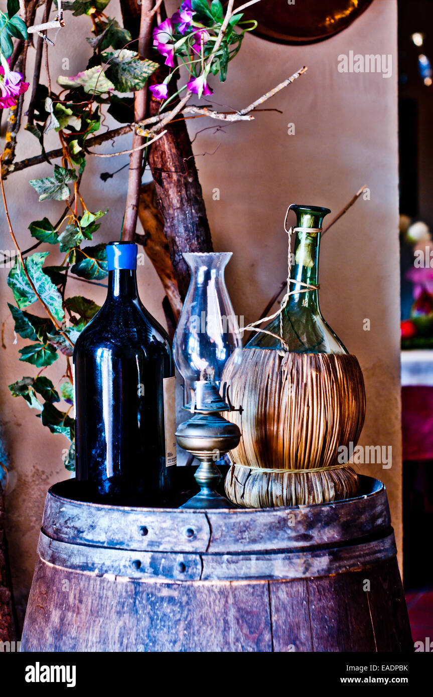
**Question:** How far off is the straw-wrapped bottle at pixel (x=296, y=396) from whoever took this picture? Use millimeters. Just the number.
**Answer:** 1556

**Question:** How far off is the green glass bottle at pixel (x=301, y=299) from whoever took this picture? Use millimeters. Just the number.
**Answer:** 1667

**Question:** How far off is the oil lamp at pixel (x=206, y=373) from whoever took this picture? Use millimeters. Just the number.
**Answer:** 1656

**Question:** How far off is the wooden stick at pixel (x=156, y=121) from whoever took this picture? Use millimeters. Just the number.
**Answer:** 1863

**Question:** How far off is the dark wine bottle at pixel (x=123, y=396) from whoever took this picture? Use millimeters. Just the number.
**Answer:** 1630

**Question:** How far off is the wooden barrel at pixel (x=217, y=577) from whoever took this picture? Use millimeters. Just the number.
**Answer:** 1385

